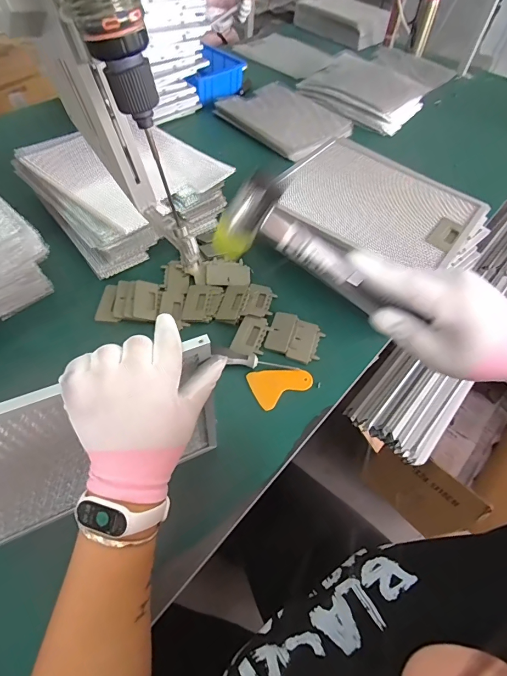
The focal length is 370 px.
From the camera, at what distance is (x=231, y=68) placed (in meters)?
1.124

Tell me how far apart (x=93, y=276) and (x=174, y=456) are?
512 mm

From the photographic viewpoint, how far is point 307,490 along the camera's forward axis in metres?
0.716

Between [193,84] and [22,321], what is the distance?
83.7 centimetres

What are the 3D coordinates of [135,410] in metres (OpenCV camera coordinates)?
(-0.088, 0.054, 0.279)

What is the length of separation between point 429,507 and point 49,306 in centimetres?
92.6

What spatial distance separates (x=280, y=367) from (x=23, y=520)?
1.334ft

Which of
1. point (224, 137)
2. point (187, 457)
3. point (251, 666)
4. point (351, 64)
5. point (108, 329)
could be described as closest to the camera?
point (251, 666)

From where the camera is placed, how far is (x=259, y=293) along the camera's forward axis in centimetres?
71.5

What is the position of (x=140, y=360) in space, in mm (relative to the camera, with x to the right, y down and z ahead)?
(-87, 18, 288)

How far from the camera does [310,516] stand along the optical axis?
0.690 meters

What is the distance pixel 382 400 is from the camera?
73.2 centimetres

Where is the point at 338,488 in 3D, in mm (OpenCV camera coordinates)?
(279, 491, 1223)

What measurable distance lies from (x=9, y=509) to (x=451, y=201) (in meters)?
0.821

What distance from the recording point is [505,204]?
120.9 cm

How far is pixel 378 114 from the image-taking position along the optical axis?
1071 millimetres

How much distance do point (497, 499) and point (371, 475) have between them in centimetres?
38.8

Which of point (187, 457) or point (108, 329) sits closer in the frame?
point (187, 457)

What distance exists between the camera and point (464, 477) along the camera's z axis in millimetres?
1001

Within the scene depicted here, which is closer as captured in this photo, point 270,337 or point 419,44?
point 270,337

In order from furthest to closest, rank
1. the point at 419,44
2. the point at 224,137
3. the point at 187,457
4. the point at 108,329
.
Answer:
the point at 419,44 > the point at 224,137 > the point at 108,329 > the point at 187,457

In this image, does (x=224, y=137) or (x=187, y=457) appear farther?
(x=224, y=137)

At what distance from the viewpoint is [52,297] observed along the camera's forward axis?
2.238 ft
